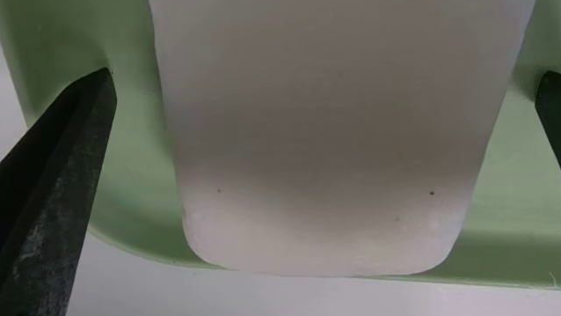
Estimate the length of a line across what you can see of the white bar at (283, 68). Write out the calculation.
Real size ~ 5.8 cm
Endpoints: (158, 68), (513, 68)
Apparent size = 513 - 158 = 355 px
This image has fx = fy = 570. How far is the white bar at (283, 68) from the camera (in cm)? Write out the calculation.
Depth = focal length * real size / apparent size = 570 * 5.8 / 355 = 9.3 cm
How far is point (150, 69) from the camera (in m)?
0.128
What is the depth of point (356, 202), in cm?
11.2
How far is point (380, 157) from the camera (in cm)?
10.4
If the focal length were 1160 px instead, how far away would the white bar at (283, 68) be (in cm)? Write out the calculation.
Depth = focal length * real size / apparent size = 1160 * 5.8 / 355 = 19.0 cm
